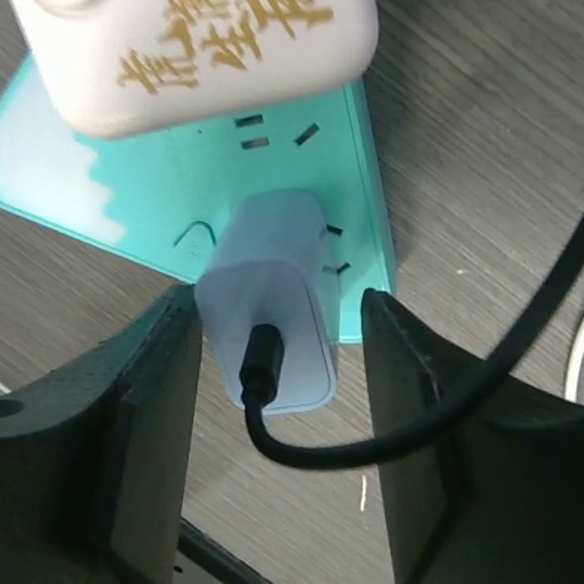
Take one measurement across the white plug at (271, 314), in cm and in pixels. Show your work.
True size ≈ 5.6 cm
Edges: (248, 197), (291, 412)
Size in pixels = √((291 − 248)² + (412 − 197)²) = 219 px
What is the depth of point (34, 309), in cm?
27.2
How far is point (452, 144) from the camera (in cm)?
17.7
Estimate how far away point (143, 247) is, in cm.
17.6
